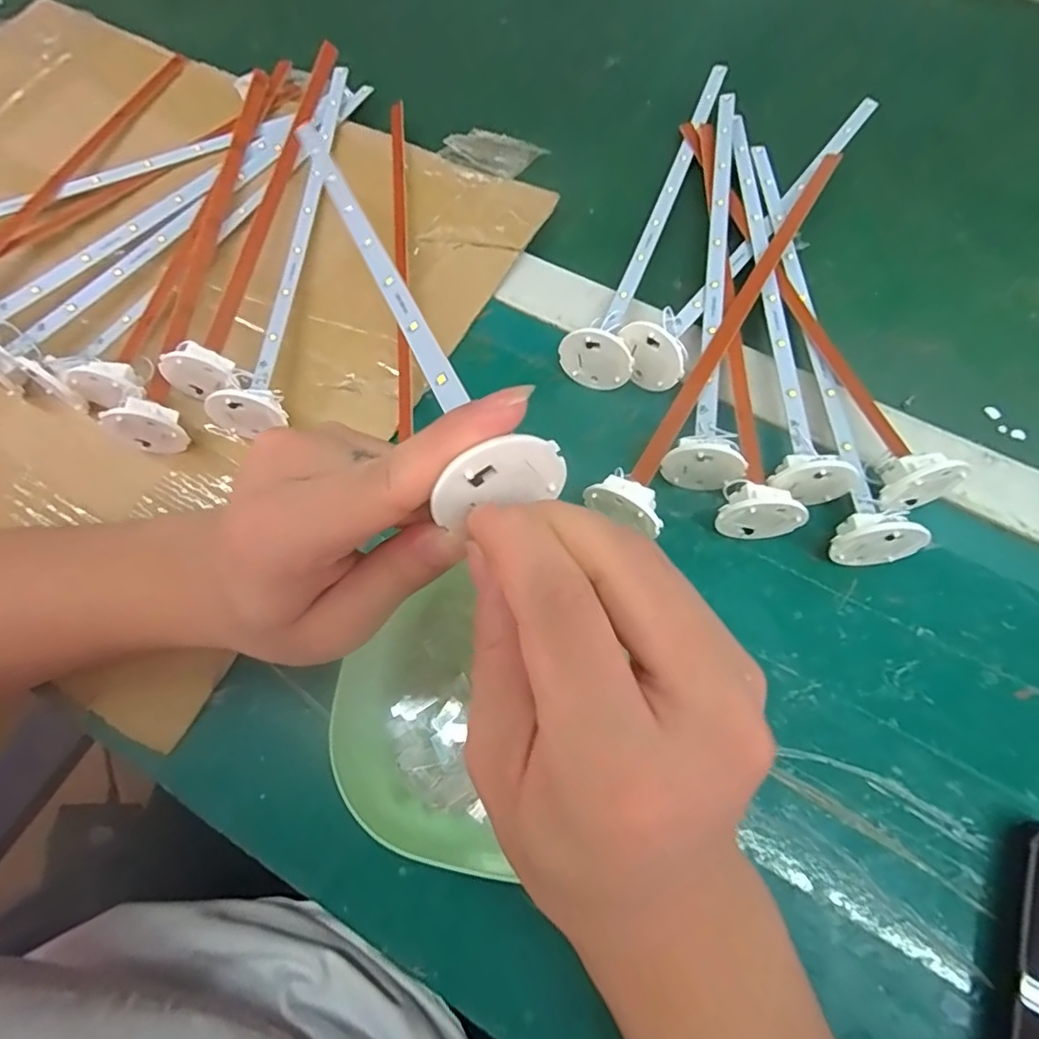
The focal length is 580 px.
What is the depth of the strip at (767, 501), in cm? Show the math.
Opposite edges: (712, 127), (741, 539)
Real span ≈ 22.8 cm
Apparent span = √((741 - 712)² + (539 - 127)²) = 413 px
Distance from the camera = focal length · real span / apparent span = 580 · 22.8 / 413 = 32.0 cm
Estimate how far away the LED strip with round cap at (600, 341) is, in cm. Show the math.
Opposite edges: (727, 67), (561, 368)
Real span ≈ 20.6 cm
Apparent span = √((727 - 561)² + (368 - 67)²) = 344 px
Distance from the camera = focal length · real span / apparent span = 580 · 20.6 / 344 = 34.7 cm
